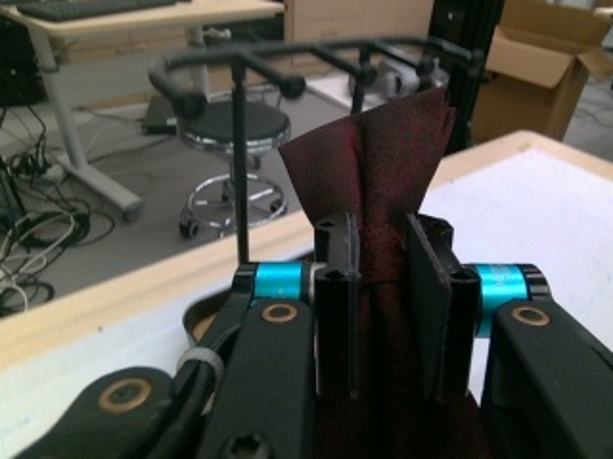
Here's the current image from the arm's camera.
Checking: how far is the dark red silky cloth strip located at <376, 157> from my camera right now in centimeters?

12.2 cm

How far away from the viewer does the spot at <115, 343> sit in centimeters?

29.9 cm

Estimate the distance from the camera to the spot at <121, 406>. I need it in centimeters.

5.5 cm

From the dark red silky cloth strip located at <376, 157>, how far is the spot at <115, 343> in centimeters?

25.4 cm

